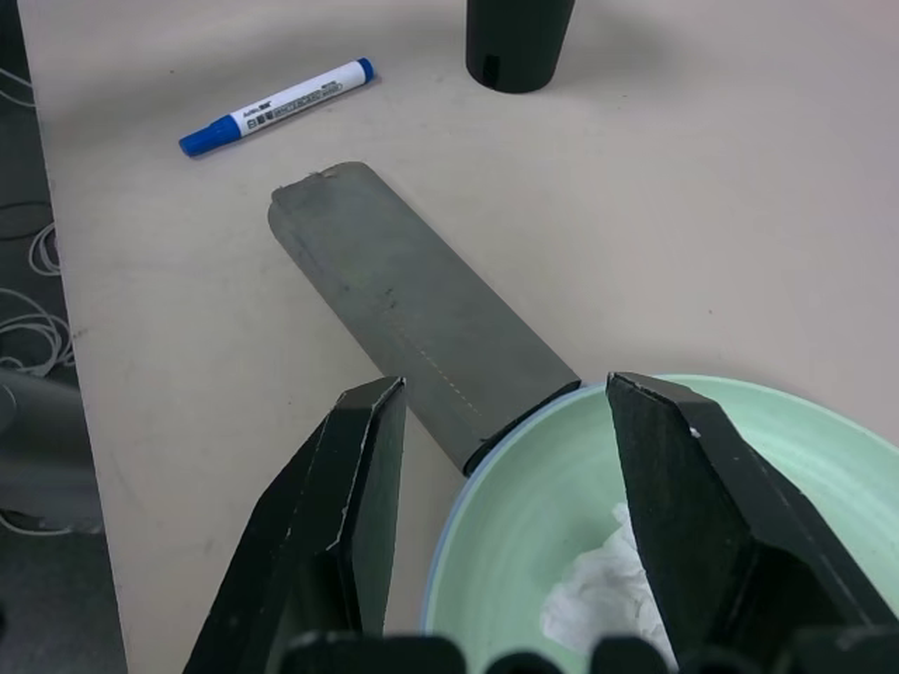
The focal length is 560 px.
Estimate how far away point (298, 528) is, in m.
0.059
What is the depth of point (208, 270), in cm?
21.5
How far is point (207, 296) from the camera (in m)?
0.208
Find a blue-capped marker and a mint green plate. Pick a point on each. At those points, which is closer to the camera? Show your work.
Blue-capped marker: at (254, 118), depth: about 24.8 cm
Mint green plate: at (541, 523), depth: about 14.2 cm
Depths: 14.2 < 24.8
Closer to the camera: mint green plate
